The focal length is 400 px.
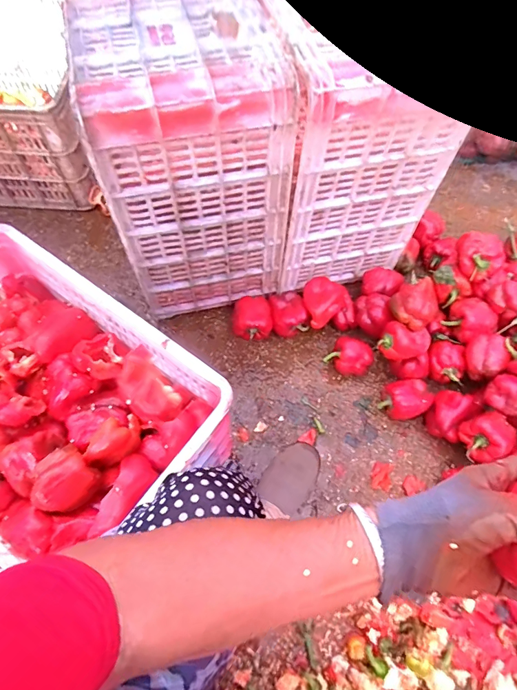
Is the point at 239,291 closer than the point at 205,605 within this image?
No

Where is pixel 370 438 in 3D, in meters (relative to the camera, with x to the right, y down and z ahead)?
(0.230, 0.193, 0.833)

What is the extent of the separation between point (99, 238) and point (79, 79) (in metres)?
0.564

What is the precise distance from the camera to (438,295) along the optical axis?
89.1cm

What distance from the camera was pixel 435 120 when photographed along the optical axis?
0.634 metres

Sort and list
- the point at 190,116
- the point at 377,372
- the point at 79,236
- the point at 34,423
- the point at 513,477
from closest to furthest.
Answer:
the point at 513,477 → the point at 190,116 → the point at 34,423 → the point at 377,372 → the point at 79,236

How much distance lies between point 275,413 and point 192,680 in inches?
22.28

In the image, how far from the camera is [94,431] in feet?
1.939

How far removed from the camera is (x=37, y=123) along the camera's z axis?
862mm

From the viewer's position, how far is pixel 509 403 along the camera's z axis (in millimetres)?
736

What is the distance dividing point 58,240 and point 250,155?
2.311 feet

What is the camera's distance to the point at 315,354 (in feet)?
3.019

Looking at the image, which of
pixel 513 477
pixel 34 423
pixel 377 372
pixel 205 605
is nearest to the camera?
pixel 205 605

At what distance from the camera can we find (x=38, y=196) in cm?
108.5

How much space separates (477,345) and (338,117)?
1.728 ft

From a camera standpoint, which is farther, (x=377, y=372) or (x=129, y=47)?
(x=377, y=372)

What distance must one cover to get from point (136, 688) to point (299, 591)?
0.442ft

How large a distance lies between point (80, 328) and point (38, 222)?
572 millimetres

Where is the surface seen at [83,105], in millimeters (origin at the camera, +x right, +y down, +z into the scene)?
(-216, -296, 500)

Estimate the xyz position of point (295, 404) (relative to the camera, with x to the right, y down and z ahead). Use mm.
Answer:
(80, 128, 864)

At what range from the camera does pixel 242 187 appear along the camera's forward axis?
65.7cm

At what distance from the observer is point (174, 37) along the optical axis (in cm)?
59.0

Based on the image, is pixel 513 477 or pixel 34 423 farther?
pixel 34 423
